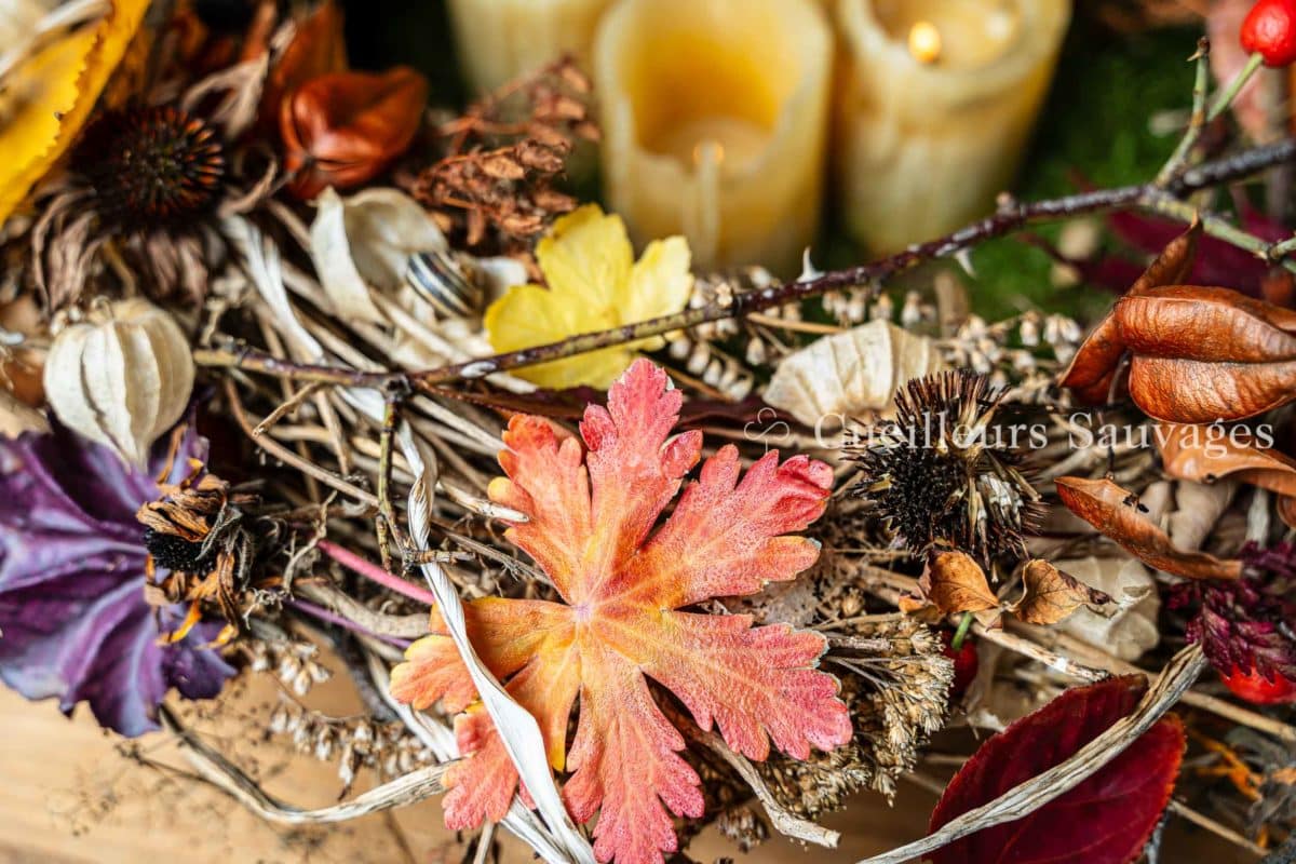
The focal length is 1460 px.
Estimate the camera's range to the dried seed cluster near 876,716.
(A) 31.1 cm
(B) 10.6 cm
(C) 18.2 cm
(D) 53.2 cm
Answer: A
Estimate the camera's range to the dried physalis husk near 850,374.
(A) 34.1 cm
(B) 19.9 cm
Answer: A
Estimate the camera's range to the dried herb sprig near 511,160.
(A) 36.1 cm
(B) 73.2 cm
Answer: A
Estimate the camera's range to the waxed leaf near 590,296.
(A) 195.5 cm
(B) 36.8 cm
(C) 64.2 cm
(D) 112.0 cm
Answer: B
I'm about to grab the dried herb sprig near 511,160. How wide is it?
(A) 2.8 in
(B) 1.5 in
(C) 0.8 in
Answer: B
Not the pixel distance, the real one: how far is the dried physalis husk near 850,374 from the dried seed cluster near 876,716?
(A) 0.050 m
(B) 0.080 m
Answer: B
